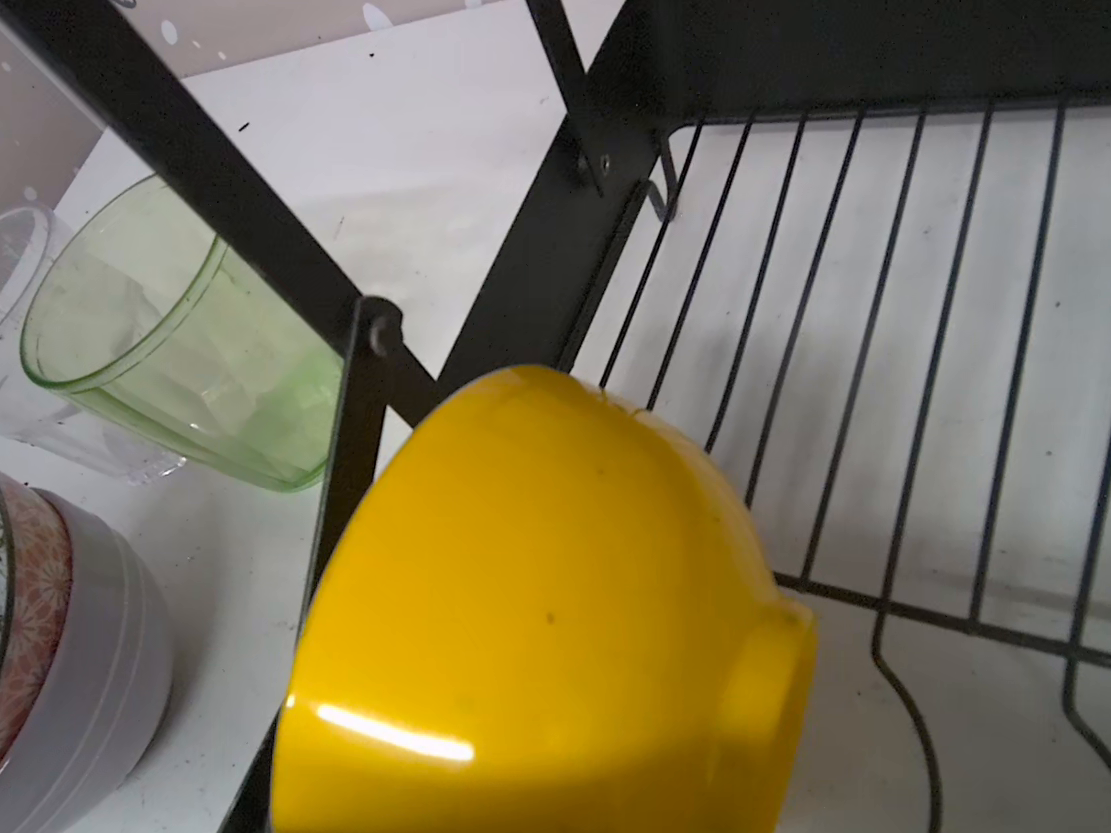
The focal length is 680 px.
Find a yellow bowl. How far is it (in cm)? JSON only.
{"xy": [539, 736], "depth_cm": 8.6}
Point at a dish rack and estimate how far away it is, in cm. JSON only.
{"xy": [1026, 220], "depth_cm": 17.9}
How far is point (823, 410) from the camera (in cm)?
17.8
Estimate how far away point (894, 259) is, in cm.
18.9
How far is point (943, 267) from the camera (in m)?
0.182
